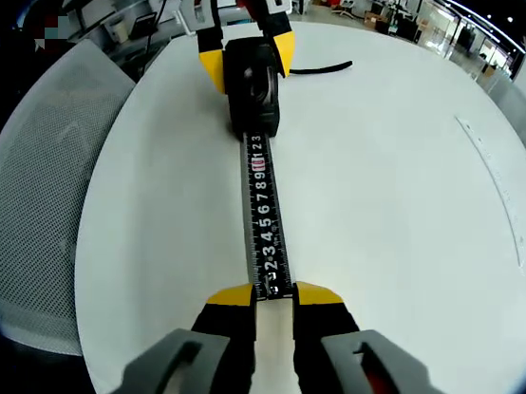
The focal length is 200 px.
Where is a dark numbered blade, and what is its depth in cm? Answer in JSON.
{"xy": [272, 283], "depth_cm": 11.2}
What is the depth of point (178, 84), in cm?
25.1
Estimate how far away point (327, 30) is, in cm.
40.0
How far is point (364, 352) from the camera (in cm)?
4.6
